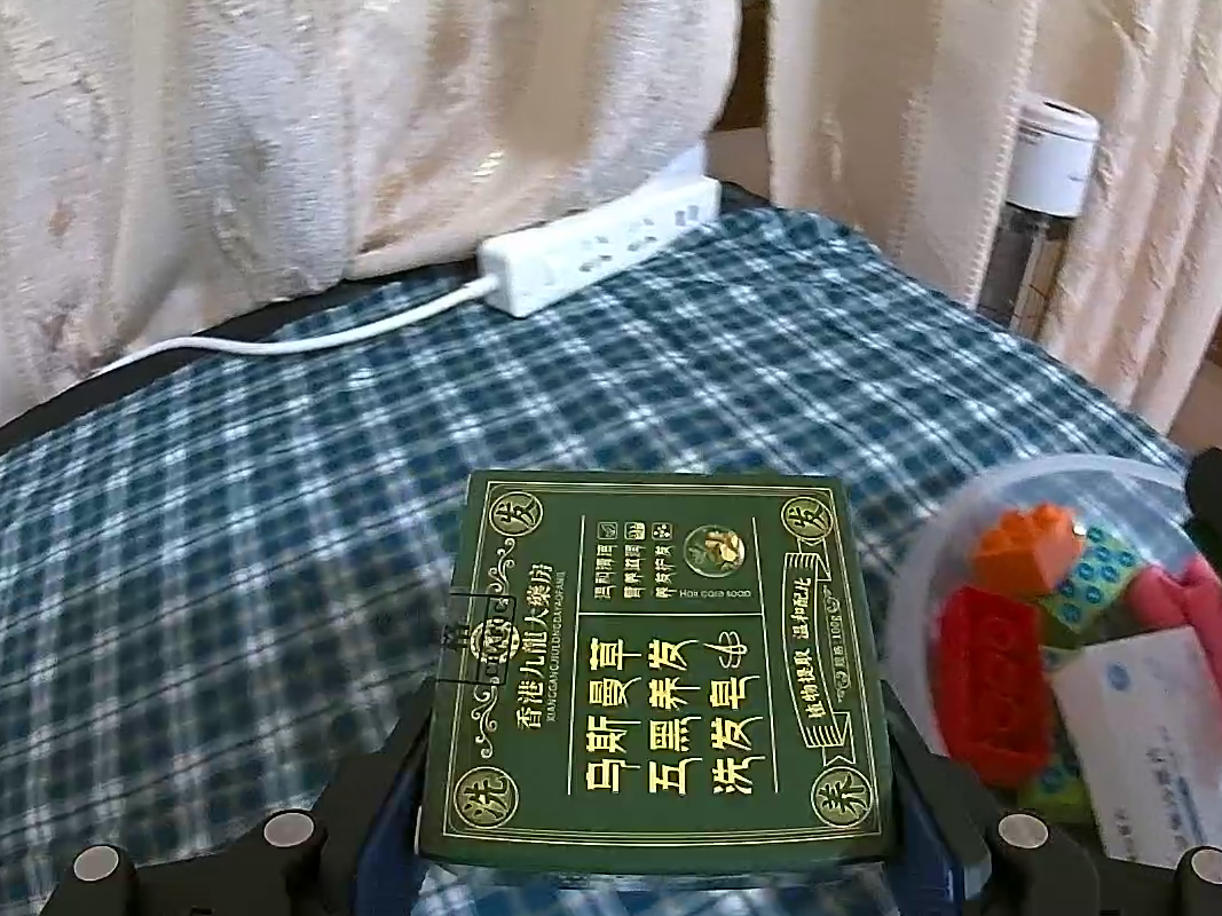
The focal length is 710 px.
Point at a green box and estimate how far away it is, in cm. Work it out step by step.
Location: (656, 673)
Endpoints: (442, 669), (876, 678)
Apparent span = sqrt((876 - 442)^2 + (678 - 669)^2) = 434 px
Actual span: about 6.3 cm
Distance from the camera = focal length * actual span / apparent span = 710 * 6.3 / 434 = 10.3 cm
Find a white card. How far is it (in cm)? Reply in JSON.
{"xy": [1144, 733], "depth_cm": 16.4}
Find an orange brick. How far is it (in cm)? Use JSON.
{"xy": [1029, 542], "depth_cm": 22.7}
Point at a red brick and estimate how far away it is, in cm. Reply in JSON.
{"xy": [996, 685], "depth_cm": 19.5}
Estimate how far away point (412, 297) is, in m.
0.432
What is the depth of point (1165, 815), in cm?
14.7
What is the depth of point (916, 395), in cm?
34.1
